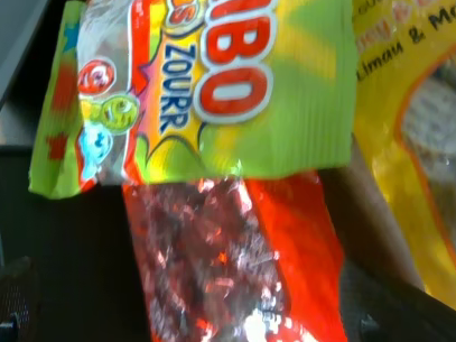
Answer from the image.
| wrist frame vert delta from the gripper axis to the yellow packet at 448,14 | Up 6.5 centimetres. |
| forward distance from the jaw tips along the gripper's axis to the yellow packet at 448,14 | 2.4 centimetres. |
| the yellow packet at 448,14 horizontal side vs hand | Right. |
